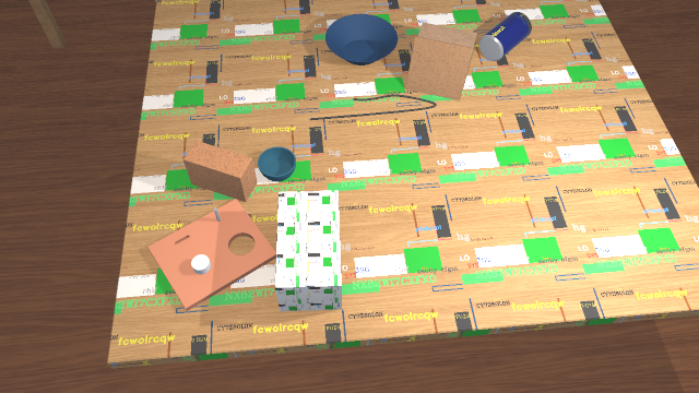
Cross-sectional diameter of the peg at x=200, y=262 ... 3.1 cm
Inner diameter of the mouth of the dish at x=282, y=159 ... 7.0 cm
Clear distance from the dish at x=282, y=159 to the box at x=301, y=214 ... 8.1 cm
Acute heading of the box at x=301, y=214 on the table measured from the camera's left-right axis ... 88 degrees
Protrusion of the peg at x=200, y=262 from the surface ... 1.6 cm
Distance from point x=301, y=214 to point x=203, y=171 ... 22.5 cm
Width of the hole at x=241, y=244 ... 4.8 cm
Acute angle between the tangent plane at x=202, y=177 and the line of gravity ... 0 degrees
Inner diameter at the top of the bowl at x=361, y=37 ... 16.3 cm
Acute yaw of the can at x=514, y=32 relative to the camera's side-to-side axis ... 46 degrees
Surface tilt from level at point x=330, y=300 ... 90 degrees
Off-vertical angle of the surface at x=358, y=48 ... 90 degrees
